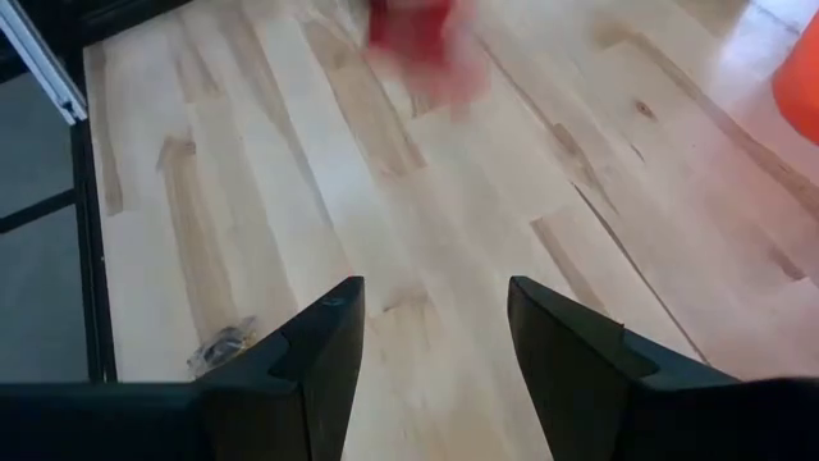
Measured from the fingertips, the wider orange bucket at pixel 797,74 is 34.1 centimeters away.
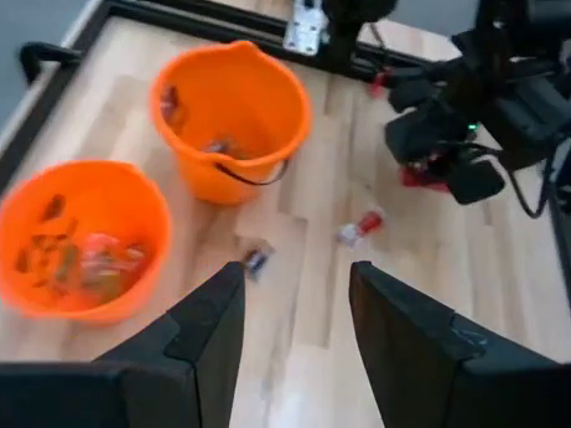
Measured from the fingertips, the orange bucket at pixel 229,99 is 42.8 centimeters away.
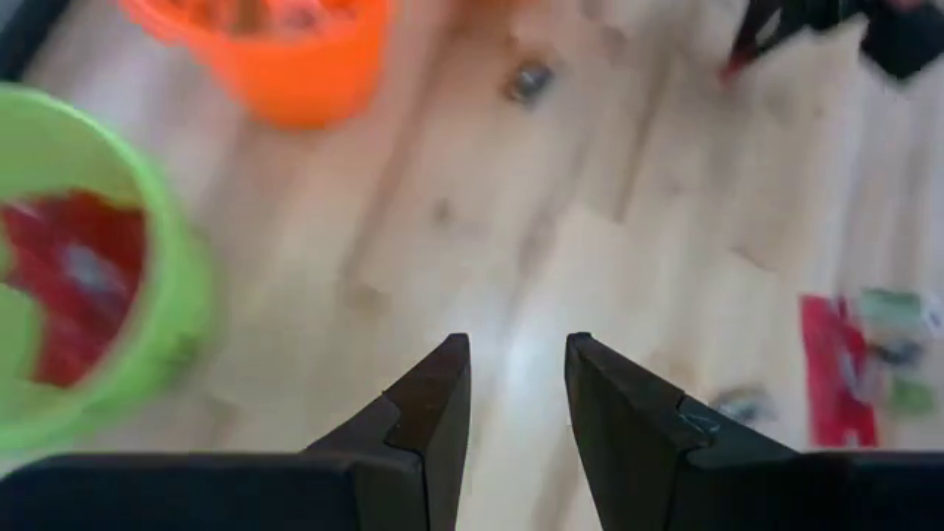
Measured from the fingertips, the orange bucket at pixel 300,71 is 20.9 centimeters away.
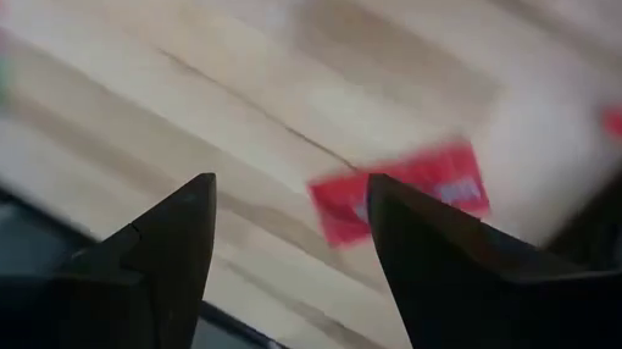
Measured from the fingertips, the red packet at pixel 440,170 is 19.9 centimeters away.
